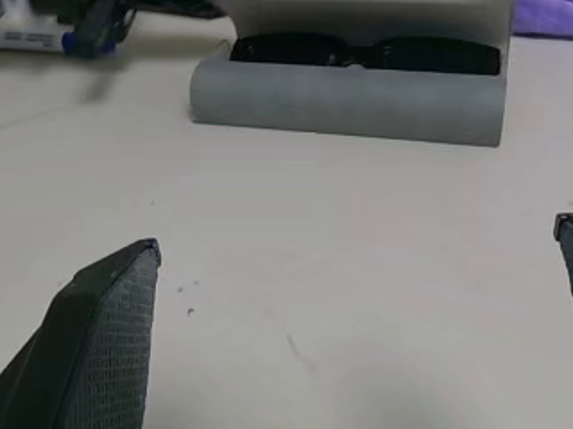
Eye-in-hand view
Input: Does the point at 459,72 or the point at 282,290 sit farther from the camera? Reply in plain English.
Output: Looks like the point at 459,72.
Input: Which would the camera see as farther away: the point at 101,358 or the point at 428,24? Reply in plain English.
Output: The point at 428,24 is the farther one.
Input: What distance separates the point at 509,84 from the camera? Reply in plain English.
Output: I'd say 37.3 centimeters.
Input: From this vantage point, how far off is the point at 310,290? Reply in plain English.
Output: Roughly 26.0 centimeters from the viewpoint.
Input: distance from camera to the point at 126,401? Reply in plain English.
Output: I'd say 10.5 centimeters.
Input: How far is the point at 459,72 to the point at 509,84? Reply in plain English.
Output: Roughly 6.0 centimeters in a straight line.
